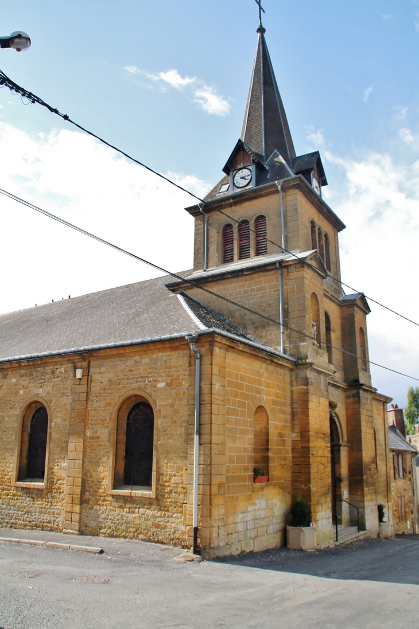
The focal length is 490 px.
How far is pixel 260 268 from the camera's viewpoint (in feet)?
52.5

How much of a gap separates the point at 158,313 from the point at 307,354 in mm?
4645

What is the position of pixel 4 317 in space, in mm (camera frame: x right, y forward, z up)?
(-9916, 23766, -167)

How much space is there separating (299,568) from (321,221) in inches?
509

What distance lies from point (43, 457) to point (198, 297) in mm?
7165

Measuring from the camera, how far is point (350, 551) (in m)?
13.7

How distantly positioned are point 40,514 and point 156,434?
15.1 feet

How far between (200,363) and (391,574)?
6.10m

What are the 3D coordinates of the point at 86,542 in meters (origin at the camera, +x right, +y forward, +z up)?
(-2.91, 11.60, -5.39)

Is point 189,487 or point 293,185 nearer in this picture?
point 189,487

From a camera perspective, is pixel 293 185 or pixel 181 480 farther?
pixel 293 185

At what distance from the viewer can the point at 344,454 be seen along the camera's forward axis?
688 inches

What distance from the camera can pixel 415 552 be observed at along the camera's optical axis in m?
14.8

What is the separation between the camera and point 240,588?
8.34m

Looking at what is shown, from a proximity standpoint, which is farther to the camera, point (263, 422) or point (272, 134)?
point (272, 134)

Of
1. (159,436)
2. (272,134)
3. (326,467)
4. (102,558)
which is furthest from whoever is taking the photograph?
(272,134)

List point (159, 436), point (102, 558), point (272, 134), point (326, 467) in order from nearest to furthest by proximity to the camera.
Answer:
point (102, 558) → point (159, 436) → point (326, 467) → point (272, 134)

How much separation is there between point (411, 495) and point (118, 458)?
23418 mm

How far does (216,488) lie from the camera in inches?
422

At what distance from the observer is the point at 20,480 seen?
47.6ft

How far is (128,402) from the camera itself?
1288 centimetres

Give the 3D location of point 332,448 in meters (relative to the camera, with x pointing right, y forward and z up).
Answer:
(4.31, 17.23, -4.70)

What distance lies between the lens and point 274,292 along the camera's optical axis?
51.4 ft
